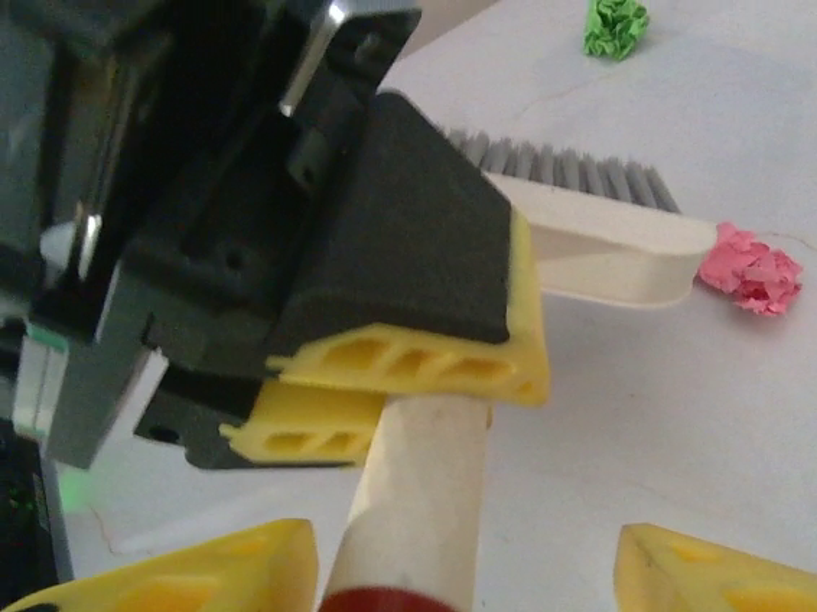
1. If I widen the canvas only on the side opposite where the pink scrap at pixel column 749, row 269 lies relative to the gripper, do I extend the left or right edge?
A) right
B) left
B
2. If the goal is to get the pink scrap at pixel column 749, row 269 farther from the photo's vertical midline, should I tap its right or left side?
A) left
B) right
A
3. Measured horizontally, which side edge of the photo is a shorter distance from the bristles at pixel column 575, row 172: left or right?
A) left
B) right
B
